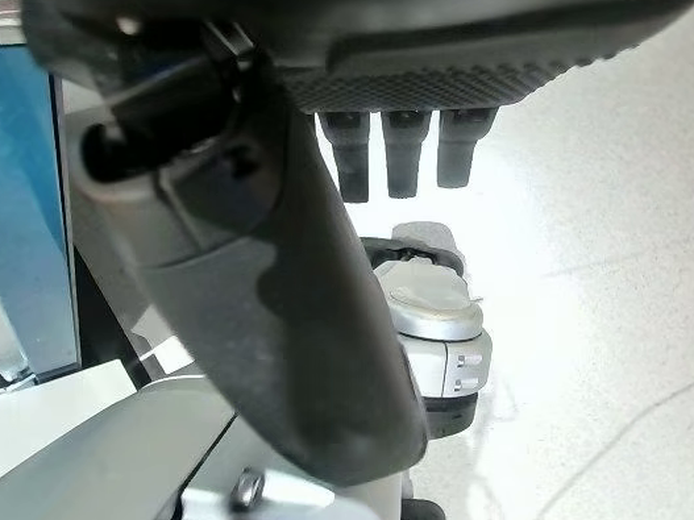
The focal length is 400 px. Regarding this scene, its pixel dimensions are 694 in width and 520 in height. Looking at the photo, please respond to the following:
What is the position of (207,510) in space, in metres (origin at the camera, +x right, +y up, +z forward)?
(-0.034, -0.062, 0.099)

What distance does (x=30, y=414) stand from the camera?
52.2 centimetres

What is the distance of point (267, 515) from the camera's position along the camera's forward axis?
3.90 inches

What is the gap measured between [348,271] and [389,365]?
2.7cm

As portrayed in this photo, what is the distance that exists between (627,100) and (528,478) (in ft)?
2.007

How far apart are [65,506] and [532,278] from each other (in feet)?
2.076

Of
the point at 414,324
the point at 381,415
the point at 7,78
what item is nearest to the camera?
the point at 381,415

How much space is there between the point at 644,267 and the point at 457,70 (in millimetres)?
674

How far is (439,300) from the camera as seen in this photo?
283 millimetres

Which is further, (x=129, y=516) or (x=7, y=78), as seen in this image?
(x=7, y=78)

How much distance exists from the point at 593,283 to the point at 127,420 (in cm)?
65.1

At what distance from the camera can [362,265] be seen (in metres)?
0.073

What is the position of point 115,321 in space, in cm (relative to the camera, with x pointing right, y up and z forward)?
(-41.6, -11.2, 73.4)

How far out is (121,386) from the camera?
2.143 feet

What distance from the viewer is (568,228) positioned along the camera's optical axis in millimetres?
603

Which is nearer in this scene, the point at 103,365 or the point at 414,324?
the point at 414,324

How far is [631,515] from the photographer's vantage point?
0.587m

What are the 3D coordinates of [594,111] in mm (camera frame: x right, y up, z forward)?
(382, 229, 598)

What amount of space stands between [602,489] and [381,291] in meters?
0.737

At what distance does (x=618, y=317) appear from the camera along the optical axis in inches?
23.15

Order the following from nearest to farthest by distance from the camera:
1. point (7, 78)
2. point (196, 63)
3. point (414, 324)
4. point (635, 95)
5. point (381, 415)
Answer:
point (196, 63), point (381, 415), point (7, 78), point (414, 324), point (635, 95)

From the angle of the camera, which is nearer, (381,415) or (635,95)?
(381,415)

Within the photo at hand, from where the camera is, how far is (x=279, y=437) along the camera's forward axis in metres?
0.081
